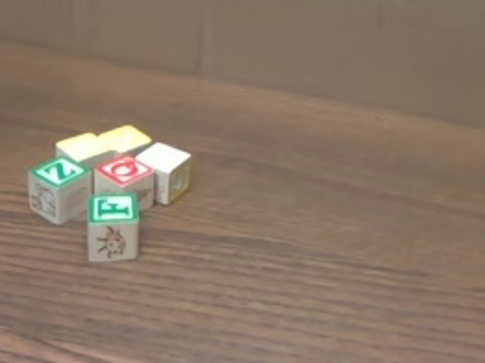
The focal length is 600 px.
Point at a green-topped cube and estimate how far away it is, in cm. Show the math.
Location: (113, 225)
Opposite edges: (112, 195), (112, 260)
Apparent span = 260 − 195 = 65 px
Real span ≈ 4.0 cm
Depth = focal length × real span / apparent span = 600 × 4.0 / 65 = 36.9 cm
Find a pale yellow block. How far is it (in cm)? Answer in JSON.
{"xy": [124, 137], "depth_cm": 46.3}
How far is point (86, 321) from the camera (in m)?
0.332
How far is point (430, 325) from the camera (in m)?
0.367
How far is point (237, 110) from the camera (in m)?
0.607
